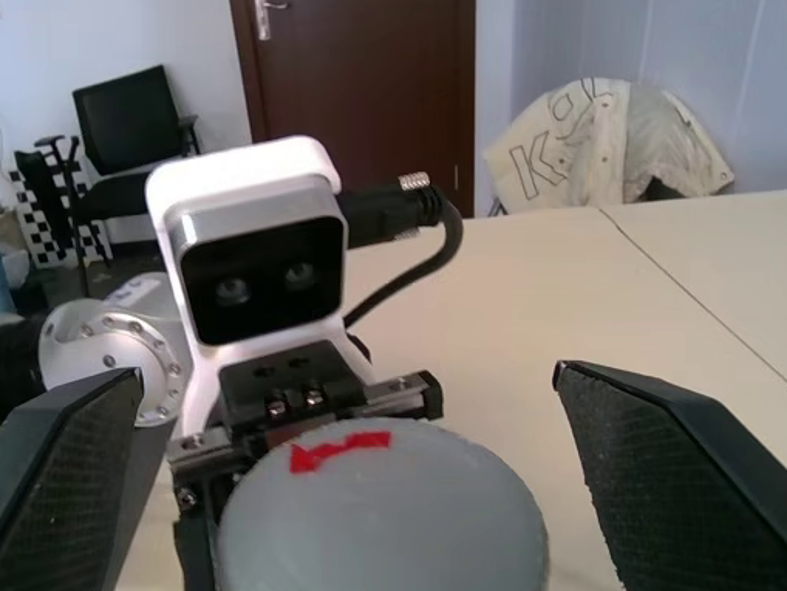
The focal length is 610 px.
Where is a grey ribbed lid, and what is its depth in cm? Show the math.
Location: (384, 571)
Opposite edges: (218, 561), (546, 561)
Apparent span = 546 − 218 = 328 px
Real span ≈ 4.5 cm
Distance = focal length × real span ÷ apparent span = 610 × 4.5 ÷ 328 = 8.4 cm
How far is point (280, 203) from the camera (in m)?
0.14
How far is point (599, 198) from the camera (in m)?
1.17
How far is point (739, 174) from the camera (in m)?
1.01
